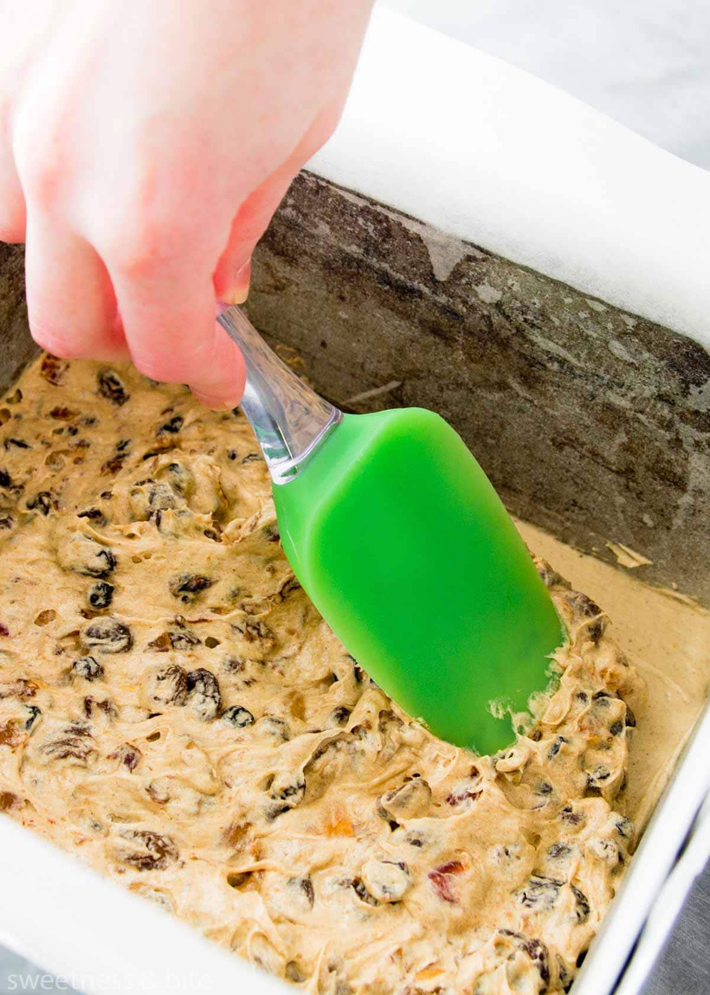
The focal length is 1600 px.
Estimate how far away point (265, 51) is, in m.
0.276
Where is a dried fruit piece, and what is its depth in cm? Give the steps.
Location: (147, 850)
Opposite edges: (116, 848), (178, 854)
Size in pixels = √((178 - 116)² + (854 - 848)²) = 62 px
Real size ≈ 1.4 cm
Depth = focal length × real size / size in pixels = 1600 × 1.4 / 62 = 36.1 cm
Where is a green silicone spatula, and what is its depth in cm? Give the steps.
Location: (404, 552)
Opposite edges: (231, 307), (517, 711)
Size in pixels = √((517 - 231)² + (711 - 307)²) = 495 px
Real size ≈ 12.5 cm
Depth = focal length × real size / size in pixels = 1600 × 12.5 / 495 = 40.4 cm
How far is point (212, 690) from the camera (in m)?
0.402
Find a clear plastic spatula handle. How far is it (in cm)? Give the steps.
Location: (278, 402)
Opposite edges: (233, 307), (306, 462)
Size in pixels = √((306 - 233)² + (462 - 307)²) = 171 px
Real size ≈ 4.4 cm
Depth = focal length × real size / size in pixels = 1600 × 4.4 / 171 = 41.2 cm
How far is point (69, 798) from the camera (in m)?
0.380
